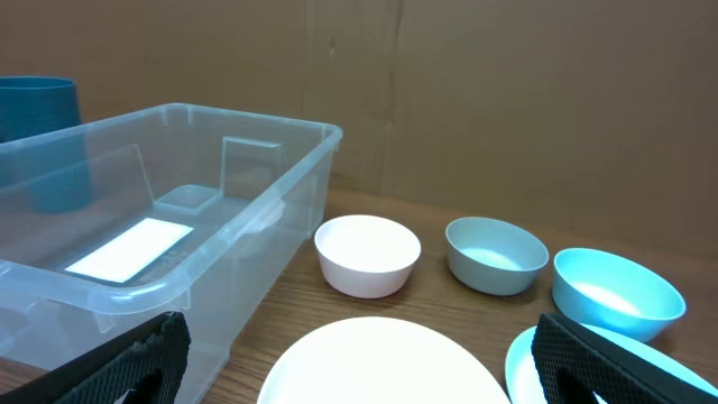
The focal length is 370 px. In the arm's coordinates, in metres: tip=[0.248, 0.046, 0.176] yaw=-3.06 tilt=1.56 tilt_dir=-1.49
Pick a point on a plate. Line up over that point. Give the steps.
Plate: at (367, 359)
Spot straight below the gripper: below the picture
Gap right in the picture ≈ 0.026 m
Gap up in the picture ≈ 0.145 m
Picture right, in the arm's axes = (cos(yaw), sin(yaw)) = (cos(-3.06), sin(-3.06)) = (-0.997, -0.082)
Picture up, in the arm's axes = (-sin(yaw), cos(yaw)) = (0.082, -0.997)
Move = gap right × picture right + gap up × picture up = 0.026 × (-0.997, -0.082) + 0.145 × (0.082, -0.997) = (-0.014, -0.147) m
New position = tip + move = (0.248, 0.046) + (-0.014, -0.147) = (0.234, -0.101) m
Length of the move = √((-0.014)² + (-0.147)²) = 0.148 m
Lined up to begin with (within 0.02 m)? 0.148 ≥ 0.02, so no
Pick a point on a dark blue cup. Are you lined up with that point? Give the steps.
Dark blue cup: at (46, 166)
Spot straight below the gripper: below the picture
Gap right in the picture ≈ -0.308 m
Gap up in the picture ≈ 0.273 m
Picture right, in the arm's axes = (cos(yaw), sin(yaw)) = (cos(-3.06), sin(-3.06)) = (-0.997, -0.082)
Picture up, in the arm's axes = (-sin(yaw), cos(yaw)) = (0.082, -0.997)
Move = gap right × picture right + gap up × picture up = -0.308 × (-0.997, -0.082) + 0.273 × (0.082, -0.997) = (0.329, -0.247) m
New position = tip + move = (0.248, 0.046) + (0.329, -0.247) = (0.577, -0.201) m
Length of the move = √(0.329² + (-0.247)²) = 0.411 m
Lined up (within 0.02 m)? 0.411 ≥ 0.02, so no
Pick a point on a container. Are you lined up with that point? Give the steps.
Container: at (183, 239)
Spot straight below the gripper: below the picture
Gap right in the picture ≈ -0.199 m
Gap up in the picture ≈ 0.316 m
Picture right, in the arm's axes = (cos(yaw), sin(yaw)) = (cos(-3.06), sin(-3.06)) = (-0.997, -0.082)
Picture up, in the arm's axes = (-sin(yaw), cos(yaw)) = (0.082, -0.997)
Move = gap right × picture right + gap up × picture up = -0.199 × (-0.997, -0.082) + 0.316 × (0.082, -0.997) = (0.224, -0.299) m
New position = tip + move = (0.248, 0.046) + (0.224, -0.299) = (0.472, -0.253) m
Length of the move = √(0.224² + (-0.299)²) = 0.374 m
Lined up (within 0.02 m)? 0.374 ≥ 0.02, so no
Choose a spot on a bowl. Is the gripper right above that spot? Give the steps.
Bowl: at (497, 254)
Spot straight below the gripper: below the picture
Gap right in the picture ≈ 0.207 m
Gap up in the picture ≈ 0.339 m
Picture right, in the arm's axes = (cos(yaw), sin(yaw)) = (cos(-3.06), sin(-3.06)) = (-0.997, -0.082)
Picture up, in the arm's axes = (-sin(yaw), cos(yaw)) = (0.082, -0.997)
Move = gap right × picture right + gap up × picture up = 0.207 × (-0.997, -0.082) + 0.339 × (0.082, -0.997) = (-0.179, -0.355) m
New position = tip + move = (0.248, 0.046) + (-0.179, -0.355) = (0.069, -0.309) m
Length of the move = √((-0.179)² + (-0.355)²) = 0.398 m
Lined up (within 0.02 m)? 0.398 ≥ 0.02, so no
